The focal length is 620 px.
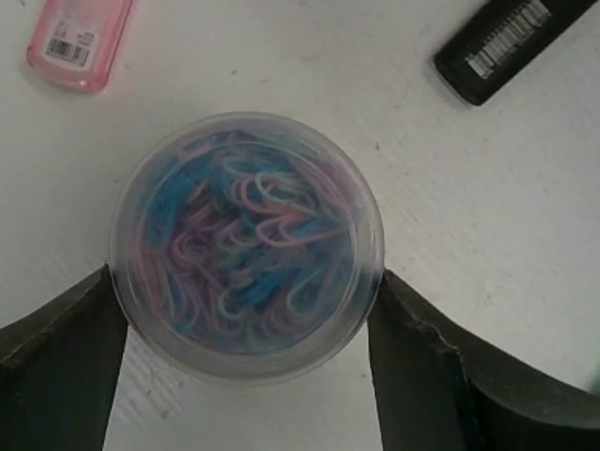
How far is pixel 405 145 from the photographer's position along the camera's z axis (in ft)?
0.73

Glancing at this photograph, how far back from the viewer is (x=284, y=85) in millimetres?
217

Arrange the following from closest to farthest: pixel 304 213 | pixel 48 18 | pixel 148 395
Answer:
pixel 304 213 → pixel 48 18 → pixel 148 395

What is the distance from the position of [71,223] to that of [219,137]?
0.314 ft

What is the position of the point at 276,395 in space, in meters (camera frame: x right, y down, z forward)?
(-0.009, 0.060, 0.222)

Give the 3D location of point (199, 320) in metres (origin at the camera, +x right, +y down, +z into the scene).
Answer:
(-0.023, 0.022, 0.139)

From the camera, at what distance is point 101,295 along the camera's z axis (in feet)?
0.41

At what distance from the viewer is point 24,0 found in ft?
0.68

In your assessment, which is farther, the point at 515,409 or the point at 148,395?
the point at 148,395

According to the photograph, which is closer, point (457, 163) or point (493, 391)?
point (493, 391)

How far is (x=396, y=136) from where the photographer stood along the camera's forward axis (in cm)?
22.2

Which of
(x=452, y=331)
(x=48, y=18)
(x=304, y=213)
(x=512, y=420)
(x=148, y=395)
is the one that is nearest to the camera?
(x=512, y=420)

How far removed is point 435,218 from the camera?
225mm

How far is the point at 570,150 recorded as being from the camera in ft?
0.75

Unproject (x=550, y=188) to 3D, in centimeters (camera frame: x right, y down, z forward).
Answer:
(9.1, -1.4, 22.8)

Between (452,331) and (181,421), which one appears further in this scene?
(181,421)

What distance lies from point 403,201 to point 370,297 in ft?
0.28

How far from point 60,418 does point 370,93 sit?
0.16m

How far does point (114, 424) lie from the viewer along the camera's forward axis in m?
0.22

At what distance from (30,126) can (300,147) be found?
11.6 cm

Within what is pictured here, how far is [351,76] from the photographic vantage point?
0.22 meters

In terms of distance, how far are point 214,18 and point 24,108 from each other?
7.3 cm

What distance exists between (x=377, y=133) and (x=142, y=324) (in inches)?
4.60
